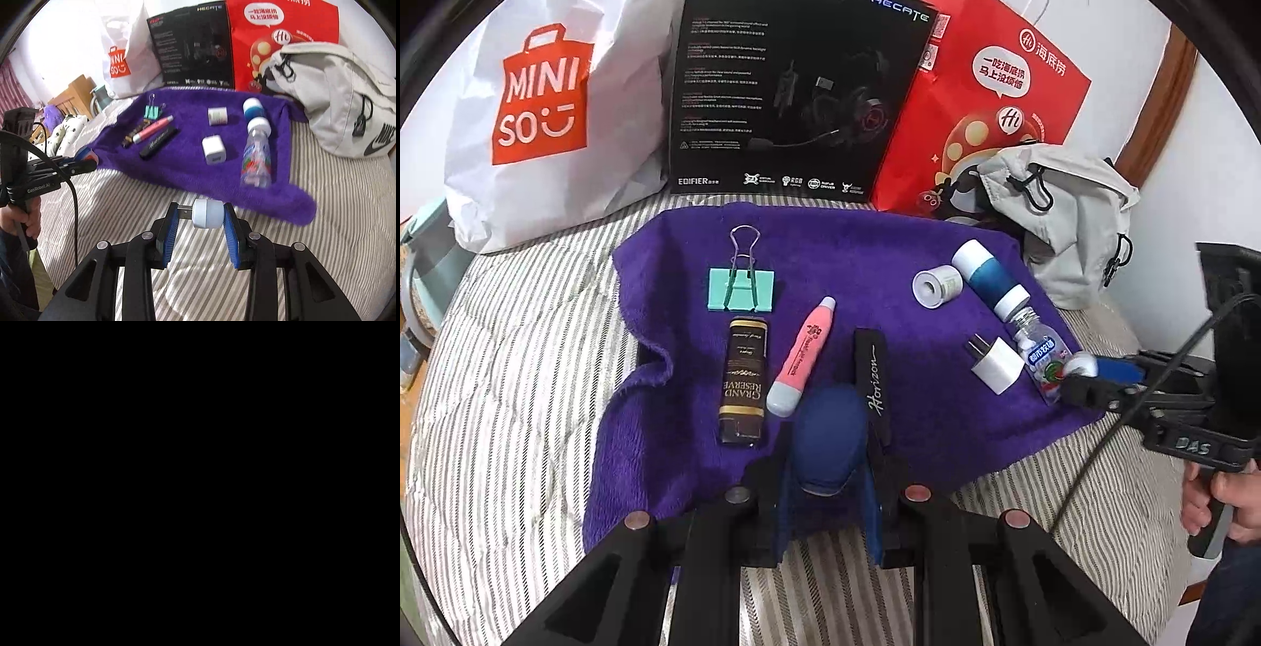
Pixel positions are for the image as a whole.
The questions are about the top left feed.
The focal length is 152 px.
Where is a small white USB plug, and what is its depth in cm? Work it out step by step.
Pixel: (206, 213)
Endpoints: (200, 198), (200, 228)
Span in the image = 228 − 198 = 30 px
Actual span ≈ 2.3 cm
Distance from the camera = focal length × actual span ÷ span in the image = 152 × 2.3 ÷ 30 = 11.7 cm
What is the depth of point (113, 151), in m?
0.269
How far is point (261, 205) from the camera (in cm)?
14.7
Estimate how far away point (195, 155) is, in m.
0.230
